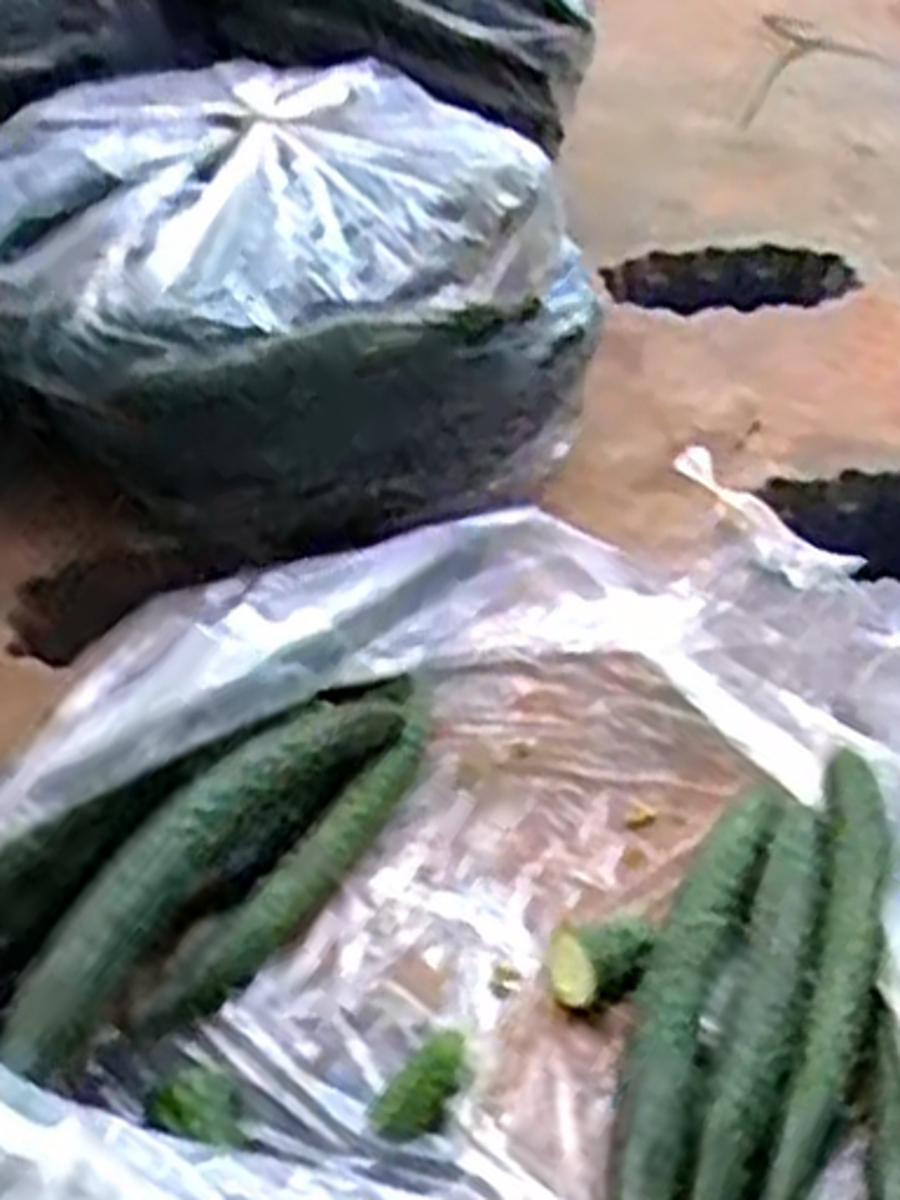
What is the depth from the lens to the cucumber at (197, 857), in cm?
78.2
